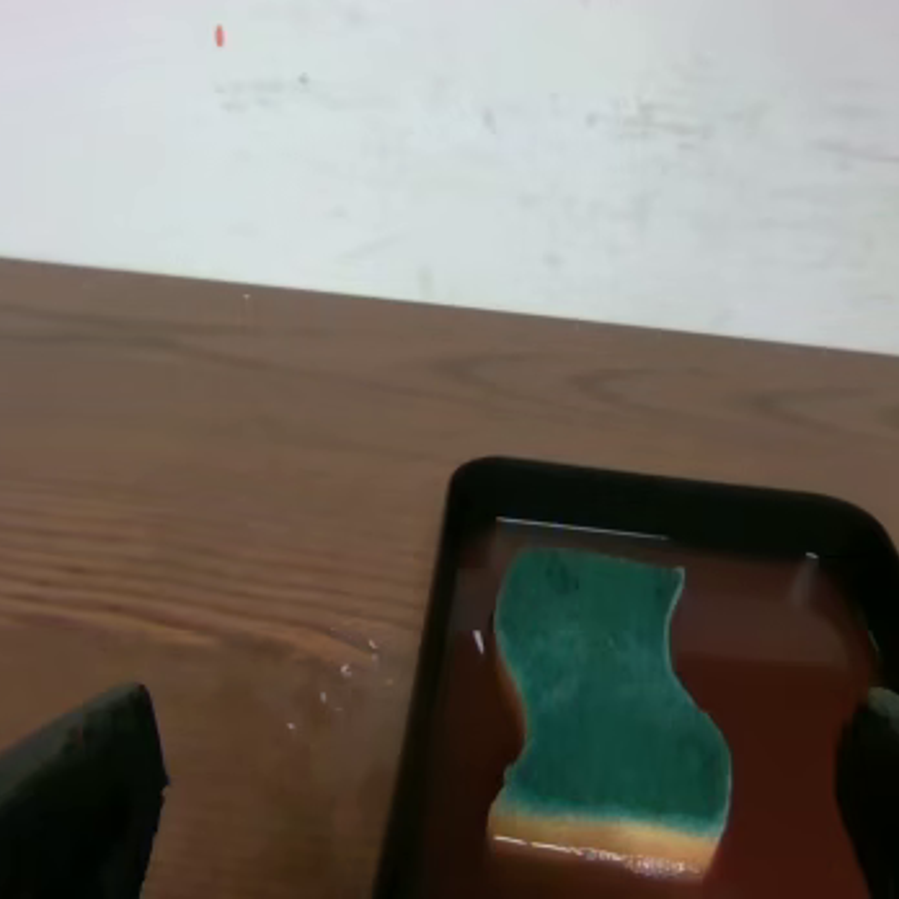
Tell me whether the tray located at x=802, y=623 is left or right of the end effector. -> Looks like right.
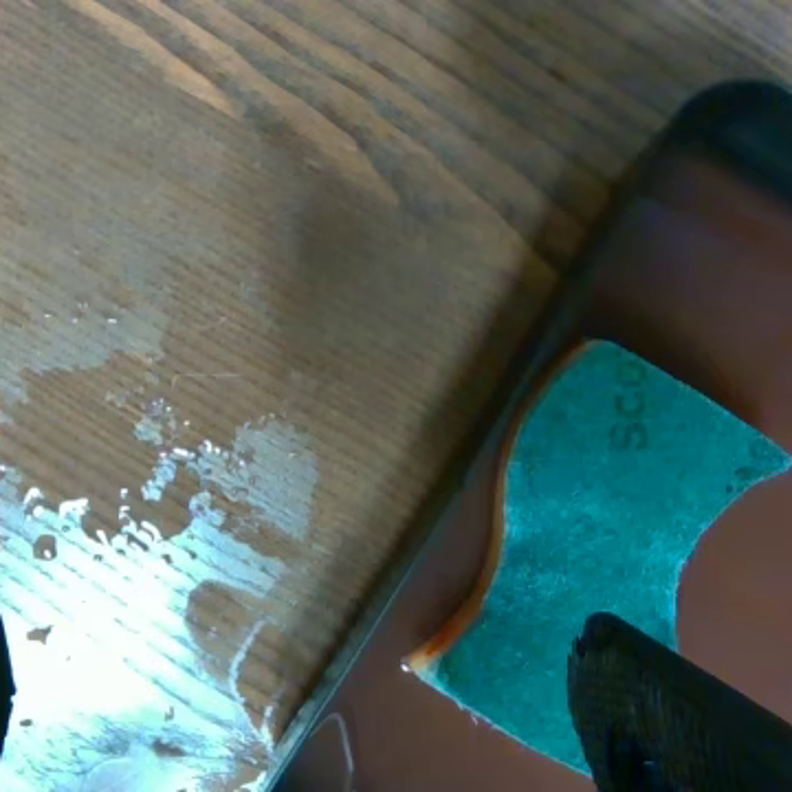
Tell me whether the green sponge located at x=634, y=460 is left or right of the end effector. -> Looks like right.
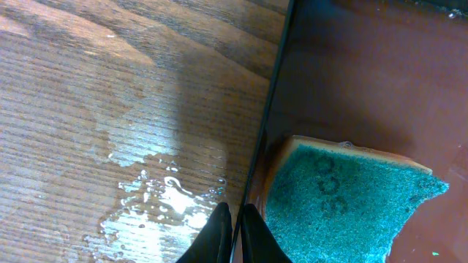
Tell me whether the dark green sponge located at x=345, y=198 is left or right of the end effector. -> Looks like right.
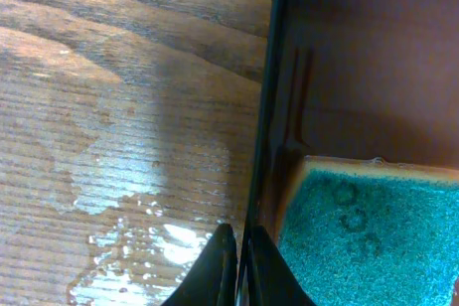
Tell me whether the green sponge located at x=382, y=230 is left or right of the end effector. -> Looks like right.
